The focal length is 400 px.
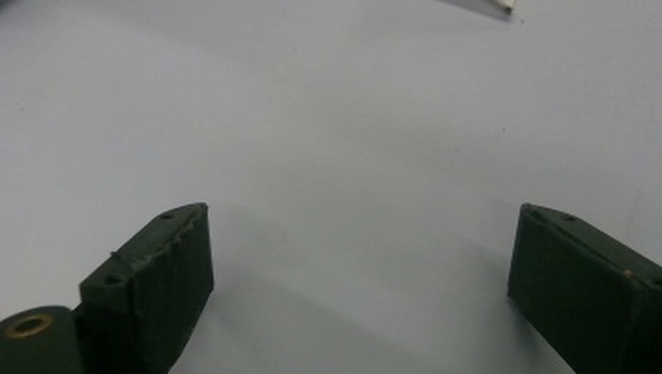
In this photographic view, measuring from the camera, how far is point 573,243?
0.07 metres

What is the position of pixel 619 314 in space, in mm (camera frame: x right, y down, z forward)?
(45, 20, 62)

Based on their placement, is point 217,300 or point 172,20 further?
point 172,20

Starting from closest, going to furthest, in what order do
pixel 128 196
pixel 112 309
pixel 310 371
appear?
pixel 112 309, pixel 310 371, pixel 128 196

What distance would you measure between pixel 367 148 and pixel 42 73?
122mm

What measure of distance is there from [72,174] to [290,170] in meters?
0.07

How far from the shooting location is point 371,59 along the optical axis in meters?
0.14

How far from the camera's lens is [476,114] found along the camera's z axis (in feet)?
0.44

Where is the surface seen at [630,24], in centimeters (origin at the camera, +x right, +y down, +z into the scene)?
(11.5, -6.2, 15.4)

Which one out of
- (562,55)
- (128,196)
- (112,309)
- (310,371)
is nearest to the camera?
(112,309)

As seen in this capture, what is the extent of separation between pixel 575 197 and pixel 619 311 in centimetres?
6.7

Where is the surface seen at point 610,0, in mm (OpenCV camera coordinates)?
(111, -74, 161)

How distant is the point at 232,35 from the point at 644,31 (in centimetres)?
15.6

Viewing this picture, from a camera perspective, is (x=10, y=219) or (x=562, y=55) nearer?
(x=10, y=219)

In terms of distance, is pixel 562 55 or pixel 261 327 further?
pixel 562 55

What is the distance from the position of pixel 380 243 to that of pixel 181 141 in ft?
0.24

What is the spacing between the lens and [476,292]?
10.8 centimetres

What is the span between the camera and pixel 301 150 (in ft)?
0.42

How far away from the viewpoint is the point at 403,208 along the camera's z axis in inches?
4.67

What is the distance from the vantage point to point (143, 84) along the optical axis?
141mm

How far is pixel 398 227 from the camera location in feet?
0.38

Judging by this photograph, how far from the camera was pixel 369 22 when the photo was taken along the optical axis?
0.15 m

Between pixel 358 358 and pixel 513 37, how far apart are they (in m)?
0.13
